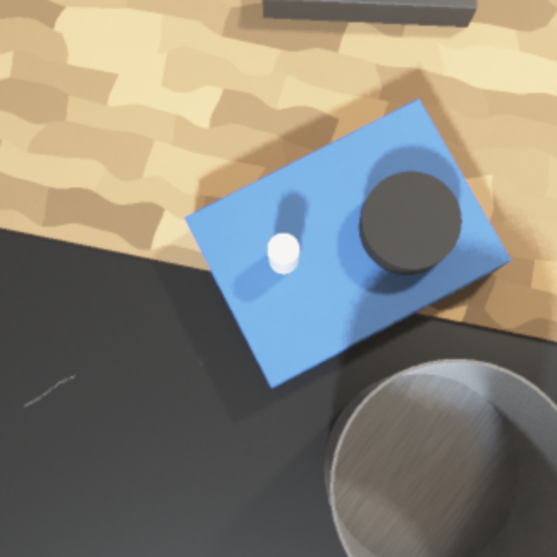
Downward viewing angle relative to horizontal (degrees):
81
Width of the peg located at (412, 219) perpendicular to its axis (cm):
4
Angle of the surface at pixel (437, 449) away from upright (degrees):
90
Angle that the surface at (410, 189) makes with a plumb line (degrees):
90
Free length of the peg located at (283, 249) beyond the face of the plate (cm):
2
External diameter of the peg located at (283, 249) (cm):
1
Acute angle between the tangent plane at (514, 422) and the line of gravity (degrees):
2
